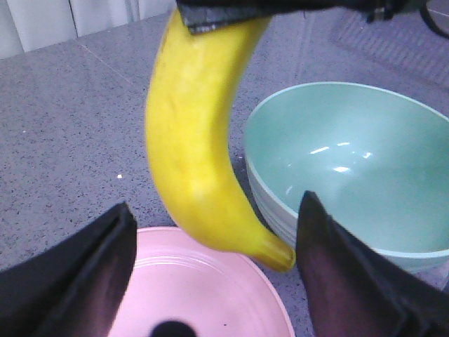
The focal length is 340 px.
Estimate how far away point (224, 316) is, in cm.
26.4
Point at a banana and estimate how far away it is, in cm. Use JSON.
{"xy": [198, 69], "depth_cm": 14.4}
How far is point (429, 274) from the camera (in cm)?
30.1
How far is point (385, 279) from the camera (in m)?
0.07
